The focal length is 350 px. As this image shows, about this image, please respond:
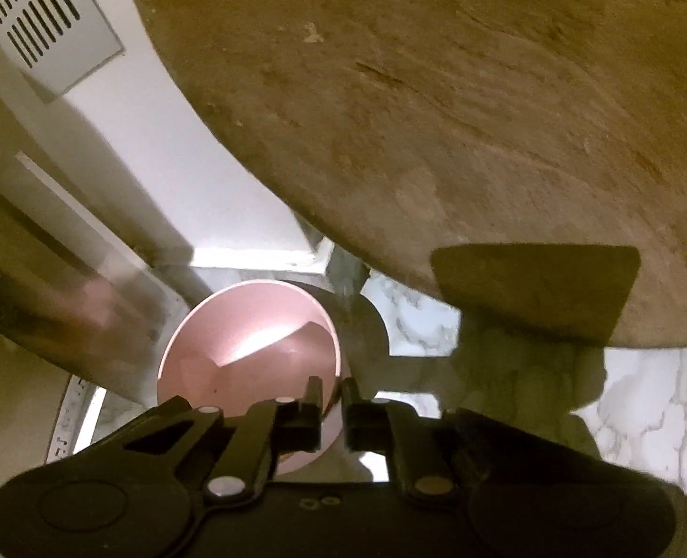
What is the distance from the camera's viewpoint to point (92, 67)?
107 mm

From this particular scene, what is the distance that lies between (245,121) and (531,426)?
209 mm

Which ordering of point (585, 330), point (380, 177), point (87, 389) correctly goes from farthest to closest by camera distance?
point (87, 389)
point (585, 330)
point (380, 177)

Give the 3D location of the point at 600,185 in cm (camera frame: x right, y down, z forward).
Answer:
(8.1, -3.1, 8.7)

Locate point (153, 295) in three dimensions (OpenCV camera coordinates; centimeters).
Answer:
(-14.3, 1.1, 24.0)

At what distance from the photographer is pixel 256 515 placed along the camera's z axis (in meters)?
0.047

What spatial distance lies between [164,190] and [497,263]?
6.99 inches

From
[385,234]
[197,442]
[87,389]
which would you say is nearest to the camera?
[197,442]

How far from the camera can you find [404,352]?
8.68 inches

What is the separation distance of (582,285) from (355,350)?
14.6 centimetres

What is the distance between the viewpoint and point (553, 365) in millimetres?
189

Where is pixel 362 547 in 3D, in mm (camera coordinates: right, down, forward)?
(3, 39, 41)

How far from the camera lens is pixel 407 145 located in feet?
0.326

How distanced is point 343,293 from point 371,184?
122mm

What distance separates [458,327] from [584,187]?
14.3 centimetres

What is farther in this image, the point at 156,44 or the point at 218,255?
the point at 218,255

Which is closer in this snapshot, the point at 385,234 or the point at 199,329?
the point at 385,234

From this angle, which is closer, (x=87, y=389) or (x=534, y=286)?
(x=534, y=286)

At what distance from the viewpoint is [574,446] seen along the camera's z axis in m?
0.159

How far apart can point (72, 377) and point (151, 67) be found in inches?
7.95

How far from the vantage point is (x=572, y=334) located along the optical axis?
0.581ft

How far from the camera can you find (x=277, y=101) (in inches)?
3.68

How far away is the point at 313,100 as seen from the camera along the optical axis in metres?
0.091
